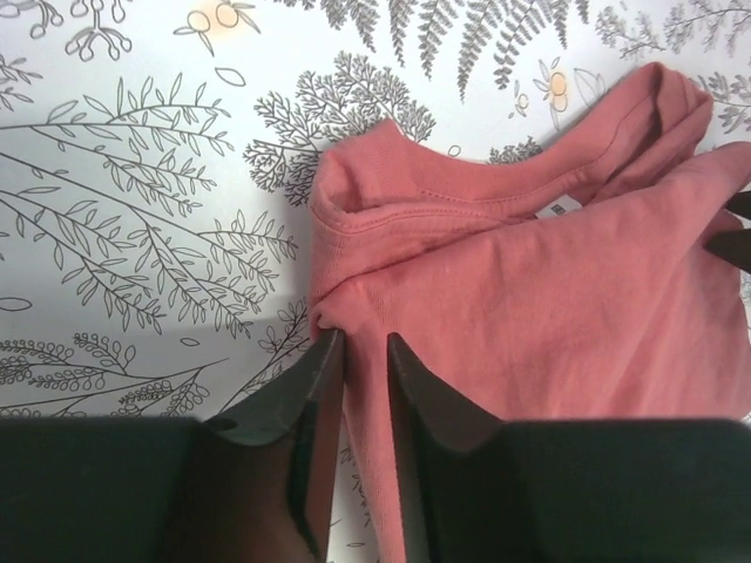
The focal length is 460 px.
The lateral offset of the cloth near (593, 311) from the gripper fingertips is 9.1 cm right.
The remaining forward travel before the fingers are even with the cloth near (593, 311) is 2.6 cm.
